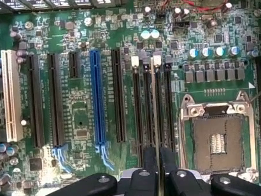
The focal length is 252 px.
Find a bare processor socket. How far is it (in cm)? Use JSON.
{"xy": [217, 140], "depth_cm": 25.2}
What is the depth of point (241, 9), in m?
0.254
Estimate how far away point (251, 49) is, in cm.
25.2
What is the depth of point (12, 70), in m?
0.236
